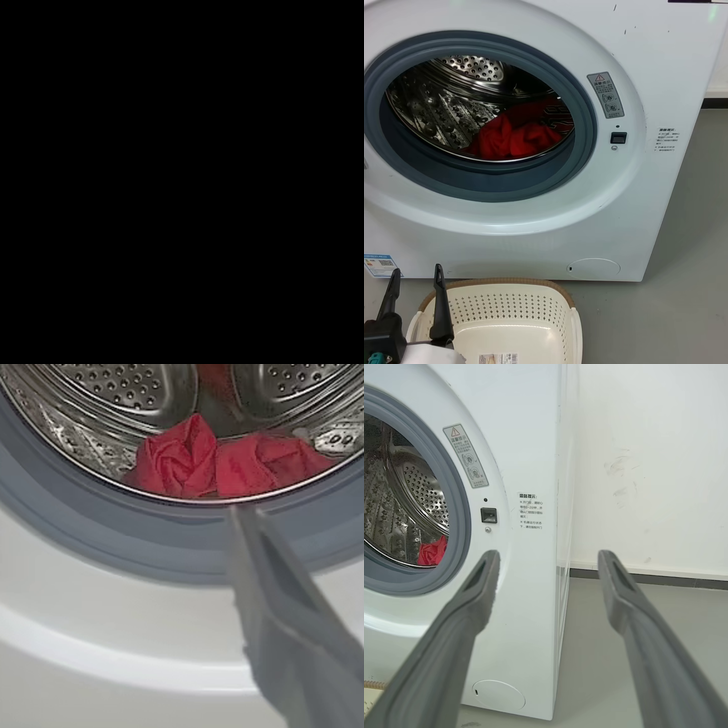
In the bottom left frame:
The camera is separated from the clothes @ 227,458 by 20.4 inches.
Seen from the camera, of the spot at 201,624 and the spot at 319,620 the further one is the spot at 201,624.
In camera coordinates, the spot at 210,678 has a depth of 18.0 inches.
When the spot at 182,400 and the spot at 124,551 are compared by distance to the camera, the closer is the spot at 124,551.
